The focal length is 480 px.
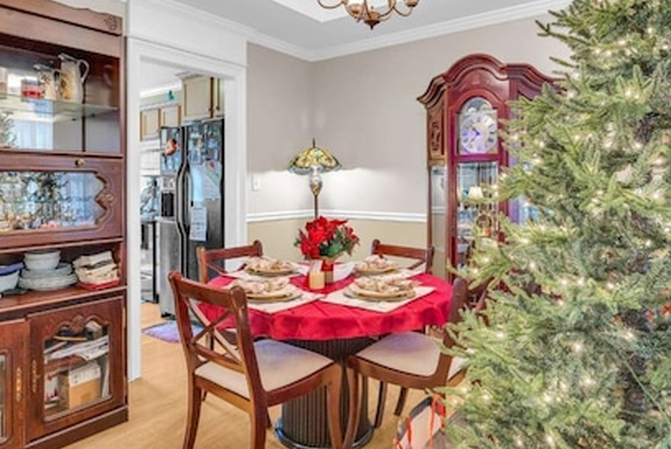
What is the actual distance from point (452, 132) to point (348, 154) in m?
1.19

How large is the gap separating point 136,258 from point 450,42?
2828 millimetres

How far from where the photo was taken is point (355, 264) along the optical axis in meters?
2.85

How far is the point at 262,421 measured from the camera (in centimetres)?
194

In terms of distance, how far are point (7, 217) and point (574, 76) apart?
2487 mm

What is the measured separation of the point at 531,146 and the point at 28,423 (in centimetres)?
247

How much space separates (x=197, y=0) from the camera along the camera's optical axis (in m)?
3.20

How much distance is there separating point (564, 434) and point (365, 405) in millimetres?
1717

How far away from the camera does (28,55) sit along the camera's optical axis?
2.47m

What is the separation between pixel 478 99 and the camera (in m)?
3.32

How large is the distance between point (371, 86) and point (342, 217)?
3.97 feet

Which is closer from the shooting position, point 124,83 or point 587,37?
point 587,37

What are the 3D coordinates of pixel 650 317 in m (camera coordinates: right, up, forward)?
(0.55, -0.16, 0.89)

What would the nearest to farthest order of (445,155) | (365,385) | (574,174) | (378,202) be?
(574,174) < (365,385) < (445,155) < (378,202)

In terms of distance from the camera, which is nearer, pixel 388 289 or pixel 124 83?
pixel 388 289

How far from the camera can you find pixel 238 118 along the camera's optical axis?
3.84 meters

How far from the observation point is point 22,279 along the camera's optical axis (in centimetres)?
243

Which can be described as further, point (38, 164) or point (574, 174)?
point (38, 164)

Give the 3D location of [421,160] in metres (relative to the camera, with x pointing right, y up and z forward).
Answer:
(0.70, 0.53, 3.96)

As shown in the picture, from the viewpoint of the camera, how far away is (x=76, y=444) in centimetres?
246

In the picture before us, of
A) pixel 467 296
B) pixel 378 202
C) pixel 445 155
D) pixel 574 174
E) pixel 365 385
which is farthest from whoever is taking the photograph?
pixel 378 202

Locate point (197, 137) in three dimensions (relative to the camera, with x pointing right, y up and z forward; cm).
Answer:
(-123, 78, 421)

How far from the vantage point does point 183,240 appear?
4.40 m
